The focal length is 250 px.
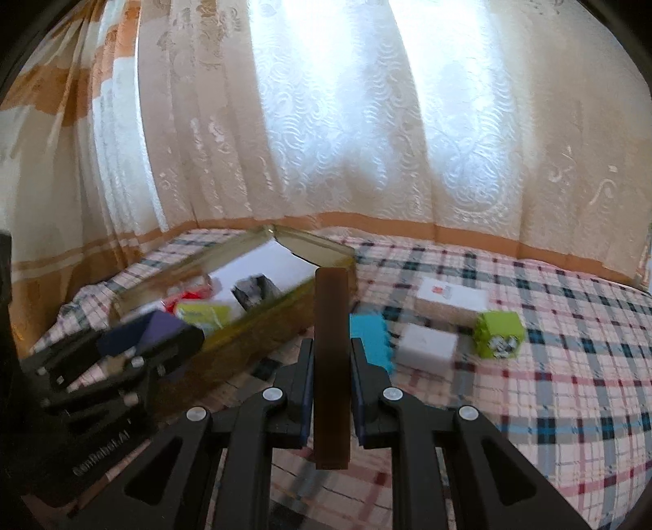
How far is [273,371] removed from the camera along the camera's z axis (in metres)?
0.208

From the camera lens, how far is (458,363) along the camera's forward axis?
0.191 m

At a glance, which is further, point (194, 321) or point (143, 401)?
point (194, 321)

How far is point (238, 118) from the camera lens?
0.381 metres

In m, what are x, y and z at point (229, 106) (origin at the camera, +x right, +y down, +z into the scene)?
(-0.194, -0.340, 0.374)

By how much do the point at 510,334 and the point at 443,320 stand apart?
0.249ft

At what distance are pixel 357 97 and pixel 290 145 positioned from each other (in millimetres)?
143

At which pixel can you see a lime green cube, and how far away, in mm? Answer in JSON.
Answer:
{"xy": [499, 334], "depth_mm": 171}

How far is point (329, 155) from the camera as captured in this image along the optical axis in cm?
40.8

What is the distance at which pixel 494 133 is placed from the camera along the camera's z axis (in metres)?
0.240

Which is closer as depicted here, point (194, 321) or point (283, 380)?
point (283, 380)

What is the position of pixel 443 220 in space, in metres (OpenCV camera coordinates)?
(0.184, -0.097, 0.366)

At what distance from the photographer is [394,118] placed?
289 millimetres

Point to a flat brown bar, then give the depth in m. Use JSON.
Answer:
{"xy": [332, 302], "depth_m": 0.114}

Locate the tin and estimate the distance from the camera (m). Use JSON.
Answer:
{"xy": [253, 338], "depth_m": 0.208}

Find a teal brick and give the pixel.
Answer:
(369, 338)

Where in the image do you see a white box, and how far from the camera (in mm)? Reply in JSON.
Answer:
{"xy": [426, 347], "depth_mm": 187}

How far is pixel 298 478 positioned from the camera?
12.4 centimetres

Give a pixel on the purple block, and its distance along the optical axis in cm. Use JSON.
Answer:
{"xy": [157, 326], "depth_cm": 13.2}

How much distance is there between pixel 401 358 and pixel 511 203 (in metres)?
0.290

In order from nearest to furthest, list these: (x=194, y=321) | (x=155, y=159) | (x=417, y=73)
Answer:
(x=194, y=321)
(x=417, y=73)
(x=155, y=159)

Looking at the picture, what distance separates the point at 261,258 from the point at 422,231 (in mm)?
262

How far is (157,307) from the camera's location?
0.949ft
